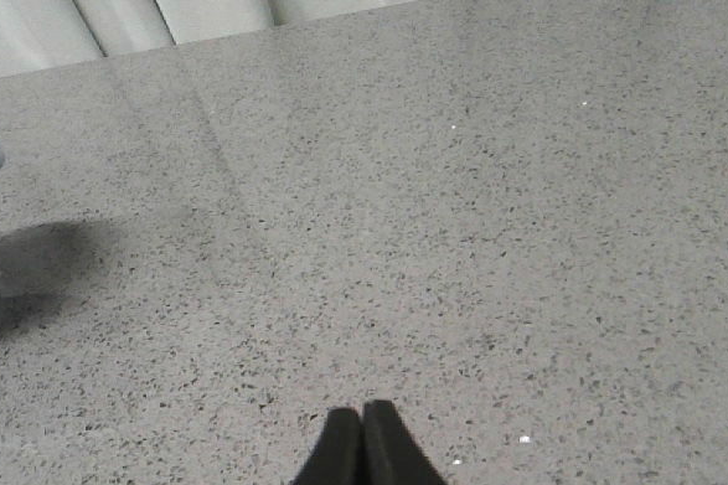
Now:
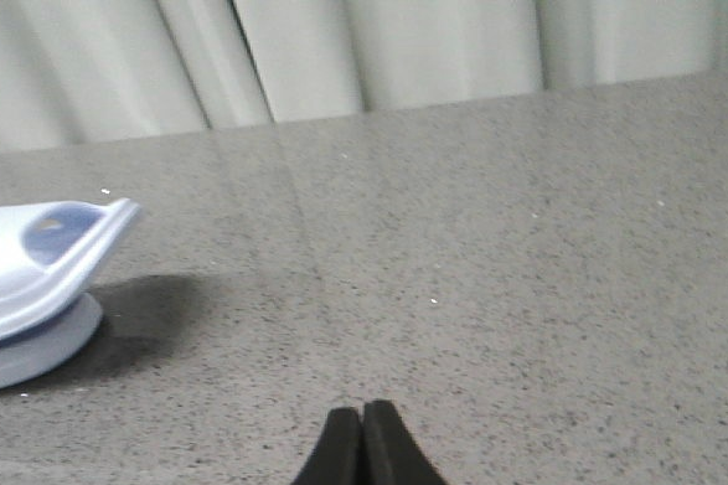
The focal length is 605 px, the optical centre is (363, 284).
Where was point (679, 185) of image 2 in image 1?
[603, 82]
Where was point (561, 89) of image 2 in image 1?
out of view
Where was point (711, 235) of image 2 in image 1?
[635, 133]
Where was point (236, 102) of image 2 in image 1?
[128, 24]
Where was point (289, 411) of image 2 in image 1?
[189, 363]
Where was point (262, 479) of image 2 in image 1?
[158, 441]
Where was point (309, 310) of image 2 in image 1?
[212, 250]
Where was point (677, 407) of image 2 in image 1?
[598, 319]
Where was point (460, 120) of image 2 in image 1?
[376, 29]
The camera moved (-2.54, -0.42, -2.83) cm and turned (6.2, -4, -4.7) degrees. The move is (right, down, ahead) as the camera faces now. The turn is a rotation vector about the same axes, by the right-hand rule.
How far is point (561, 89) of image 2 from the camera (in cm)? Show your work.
In image 1: out of view, so can't triangulate
Depth by eye ≈ 54.0 cm
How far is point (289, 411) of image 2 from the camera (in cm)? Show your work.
In image 1: (189, 363)
Lens distortion: small
With the camera's turn undone = (189, 363) rotated by (-6.2, 4, 4.7) degrees = (223, 416)
Shift in x = 223 - 289 = -66 px
Pixels from centre = 223 - 363 = -140 px
Depth = (focal length × move right - pixels from centre × move ahead) / shift = (605 × (-2.54) - (-140) × (-2.83)) / (-66) = (-1536.7 - 396.2) / (-66) = -1932.9 / (-66) = 29.3 cm
